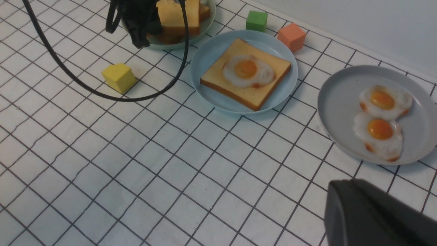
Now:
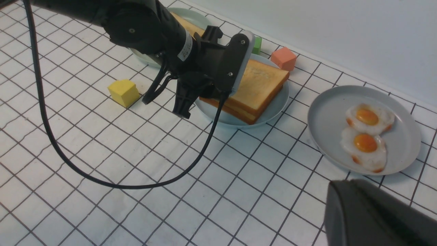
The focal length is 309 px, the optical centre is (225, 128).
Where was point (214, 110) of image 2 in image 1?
[217, 96]
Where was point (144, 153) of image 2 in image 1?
[143, 144]
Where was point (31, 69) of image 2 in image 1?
[22, 54]
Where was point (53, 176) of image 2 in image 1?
[47, 169]
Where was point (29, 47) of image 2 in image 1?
[18, 29]
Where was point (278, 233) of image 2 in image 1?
[285, 229]
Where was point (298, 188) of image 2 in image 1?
[306, 179]
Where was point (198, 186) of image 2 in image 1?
[200, 178]
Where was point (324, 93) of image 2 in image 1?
[336, 74]
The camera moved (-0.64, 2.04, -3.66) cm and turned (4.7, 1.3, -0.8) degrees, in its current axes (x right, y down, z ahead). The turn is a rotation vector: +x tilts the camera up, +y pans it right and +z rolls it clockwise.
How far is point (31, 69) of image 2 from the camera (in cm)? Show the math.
In image 1: (22, 54)
Lens distortion: small
With the camera's turn undone = (22, 54) rotated by (-4.7, -1.3, 0.8) degrees = (16, 77)
Shift in x = 16 − 31 = -15 px
Pixels from centre = 16 − 225 = -209 px
Depth = (focal length × move right − pixels from centre × move ahead) ÷ shift = (309 × (-0.64) − (-209) × (-3.66)) ÷ (-15) = (-197.76 − 764.94) ÷ (-15) = -962.7 ÷ (-15) = 64.2 cm
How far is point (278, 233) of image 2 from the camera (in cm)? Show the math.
In image 1: (285, 229)
Lens distortion: small
With the camera's turn undone = (285, 229) rotated by (-4.7, -1.3, 0.8) degrees = (278, 258)
Shift in y = 258 − 233 = 25 px
Pixels from centre = 258 − 128 = 130 px
Depth = (focal length × move down − pixels from centre × move ahead) ÷ shift = (309 × 2.04 − 130 × (-3.66)) ÷ 25 = (630.36 − (-475.8)) ÷ 25 = 1106.16 ÷ 25 = 44.2 cm
